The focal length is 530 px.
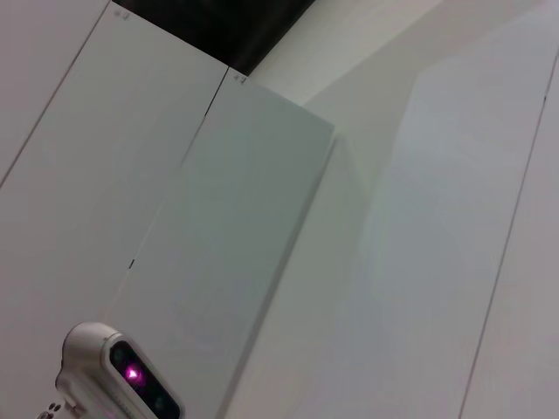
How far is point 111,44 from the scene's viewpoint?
3.893 feet

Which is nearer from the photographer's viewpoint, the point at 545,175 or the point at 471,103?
the point at 545,175

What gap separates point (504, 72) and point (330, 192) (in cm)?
48.6

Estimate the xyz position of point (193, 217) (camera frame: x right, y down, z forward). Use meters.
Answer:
(-0.213, 0.015, 1.227)

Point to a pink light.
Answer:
(133,374)

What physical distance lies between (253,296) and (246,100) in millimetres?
479

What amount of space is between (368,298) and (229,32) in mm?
2828

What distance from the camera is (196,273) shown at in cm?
121.7

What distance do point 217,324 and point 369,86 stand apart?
0.668m

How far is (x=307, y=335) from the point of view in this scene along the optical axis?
3.391 feet

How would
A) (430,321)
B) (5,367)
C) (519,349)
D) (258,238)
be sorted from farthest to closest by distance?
1. (258,238)
2. (5,367)
3. (430,321)
4. (519,349)

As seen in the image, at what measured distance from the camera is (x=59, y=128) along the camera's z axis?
113.2 centimetres

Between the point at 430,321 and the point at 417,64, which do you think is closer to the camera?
the point at 430,321

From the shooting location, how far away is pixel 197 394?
3.907ft

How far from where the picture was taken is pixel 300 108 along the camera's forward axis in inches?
53.41

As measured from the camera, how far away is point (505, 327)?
0.630m

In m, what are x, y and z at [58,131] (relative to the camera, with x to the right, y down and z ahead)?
(-0.481, -0.169, 1.130)

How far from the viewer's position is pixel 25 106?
1111mm
